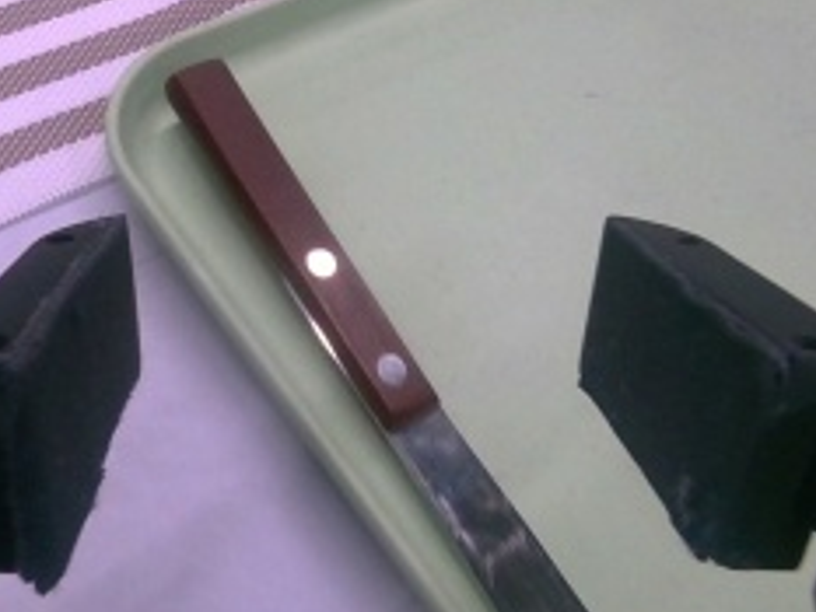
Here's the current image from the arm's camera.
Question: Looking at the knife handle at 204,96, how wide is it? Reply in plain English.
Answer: The real width of the knife handle at 204,96 is roughly 14 mm.

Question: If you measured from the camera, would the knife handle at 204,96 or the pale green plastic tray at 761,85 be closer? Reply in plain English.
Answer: When the knife handle at 204,96 and the pale green plastic tray at 761,85 are compared by distance to the camera, the closer is the knife handle.

